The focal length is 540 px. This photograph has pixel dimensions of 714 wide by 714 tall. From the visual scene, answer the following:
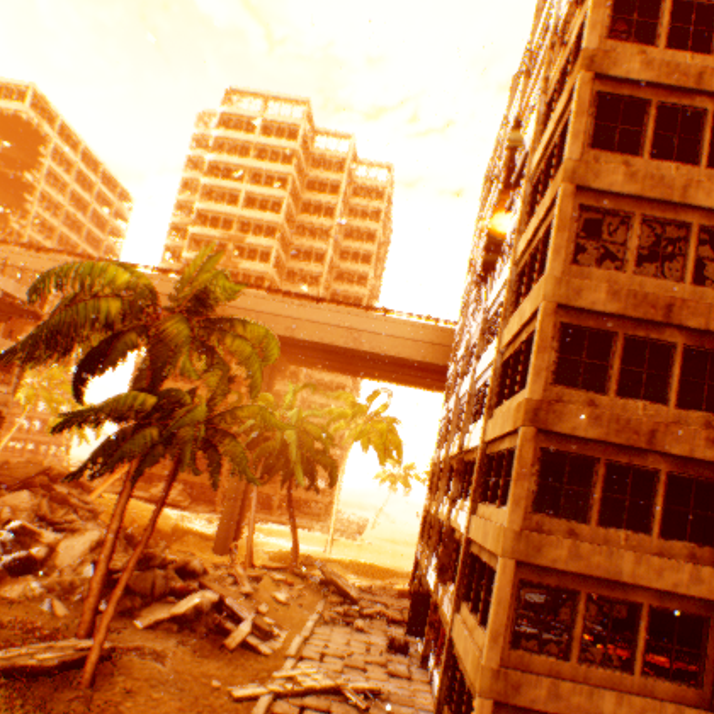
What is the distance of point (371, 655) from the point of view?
66.5ft

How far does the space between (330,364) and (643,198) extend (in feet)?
124

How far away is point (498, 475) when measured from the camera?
15.1 meters

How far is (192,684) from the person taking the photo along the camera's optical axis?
15090 millimetres

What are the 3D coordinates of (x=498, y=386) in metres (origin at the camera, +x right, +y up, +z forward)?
(4.57, -1.03, 17.21)

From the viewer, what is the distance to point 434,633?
791 inches

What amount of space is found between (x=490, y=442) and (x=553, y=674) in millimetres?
6895

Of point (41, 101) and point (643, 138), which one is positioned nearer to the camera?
point (643, 138)

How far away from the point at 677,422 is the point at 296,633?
16.9m

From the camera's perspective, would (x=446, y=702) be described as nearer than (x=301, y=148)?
Yes

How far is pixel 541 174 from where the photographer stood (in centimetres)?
1773

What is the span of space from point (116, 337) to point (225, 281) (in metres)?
4.07

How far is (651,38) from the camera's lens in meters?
16.8

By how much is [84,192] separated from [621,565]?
8257 centimetres

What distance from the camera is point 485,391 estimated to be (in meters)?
20.7

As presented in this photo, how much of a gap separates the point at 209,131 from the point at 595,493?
236 feet

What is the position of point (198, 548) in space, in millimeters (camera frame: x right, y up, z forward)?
(-12767, -15629, 42914)

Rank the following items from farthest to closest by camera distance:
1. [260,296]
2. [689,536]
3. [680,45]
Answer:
1. [260,296]
2. [689,536]
3. [680,45]

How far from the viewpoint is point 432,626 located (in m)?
20.4

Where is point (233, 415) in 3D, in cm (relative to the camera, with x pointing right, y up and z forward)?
(-333, -168, 1486)

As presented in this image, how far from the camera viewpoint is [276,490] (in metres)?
61.5

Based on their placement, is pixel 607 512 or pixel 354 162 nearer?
pixel 607 512

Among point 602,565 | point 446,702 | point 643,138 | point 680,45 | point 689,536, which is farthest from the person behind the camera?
point 689,536
